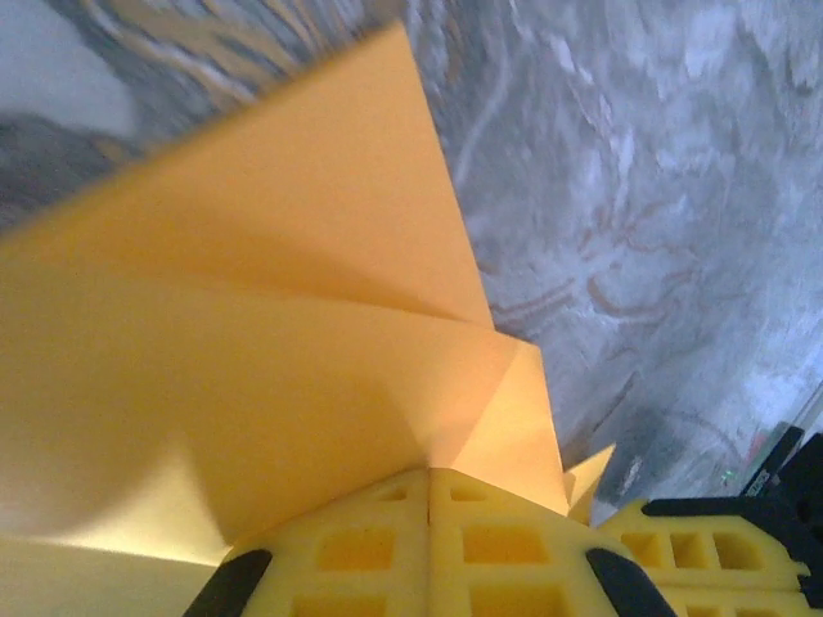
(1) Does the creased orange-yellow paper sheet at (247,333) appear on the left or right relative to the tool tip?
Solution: left
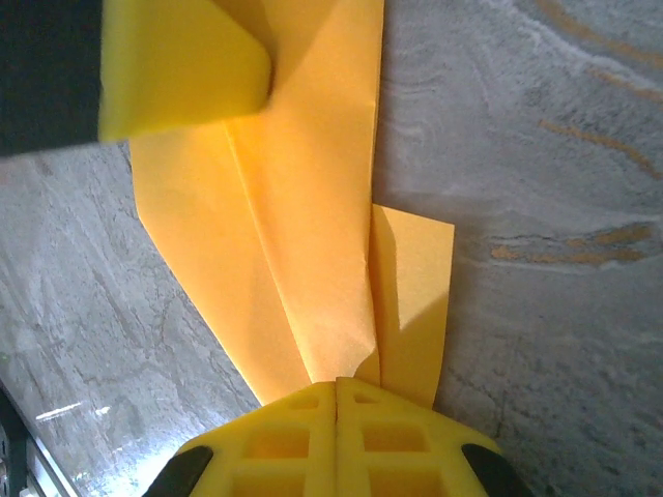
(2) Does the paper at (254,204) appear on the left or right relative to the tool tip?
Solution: left
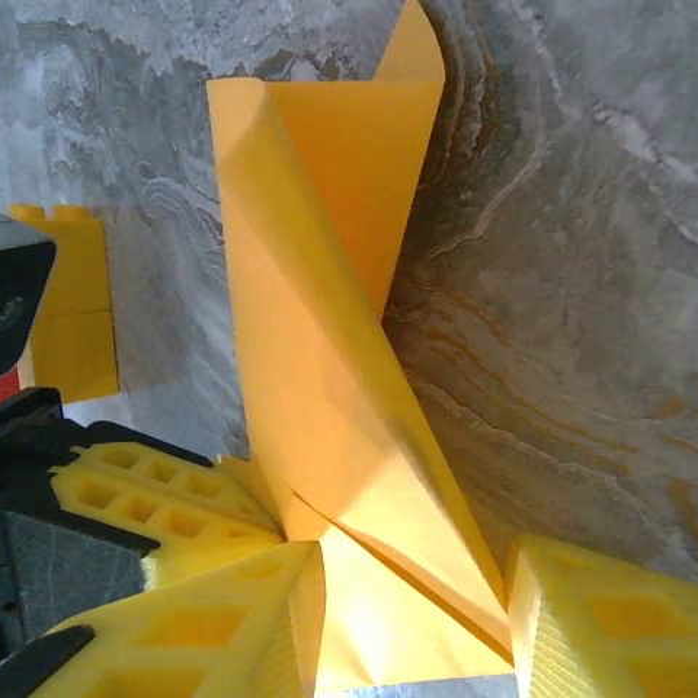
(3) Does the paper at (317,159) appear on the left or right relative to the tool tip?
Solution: left
